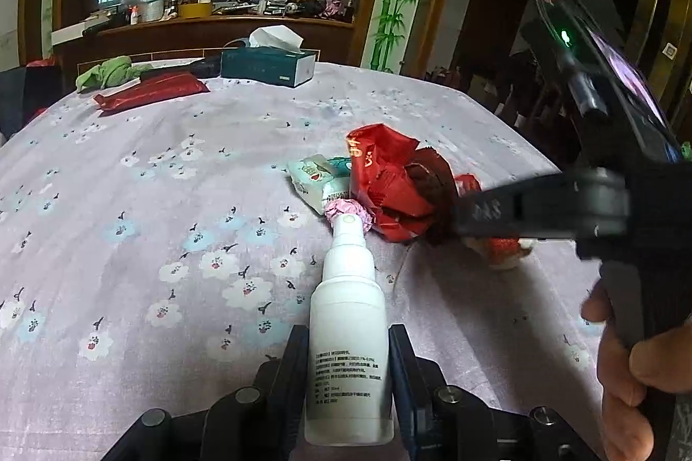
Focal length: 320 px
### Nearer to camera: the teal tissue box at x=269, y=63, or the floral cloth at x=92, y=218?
floral cloth

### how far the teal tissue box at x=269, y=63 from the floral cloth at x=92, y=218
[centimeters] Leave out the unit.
38.4

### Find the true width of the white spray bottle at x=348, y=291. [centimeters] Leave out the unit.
2.8

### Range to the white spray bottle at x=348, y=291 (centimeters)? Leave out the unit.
11.5

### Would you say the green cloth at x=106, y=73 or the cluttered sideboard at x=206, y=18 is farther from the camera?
cluttered sideboard

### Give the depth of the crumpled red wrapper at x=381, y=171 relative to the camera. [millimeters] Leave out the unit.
208

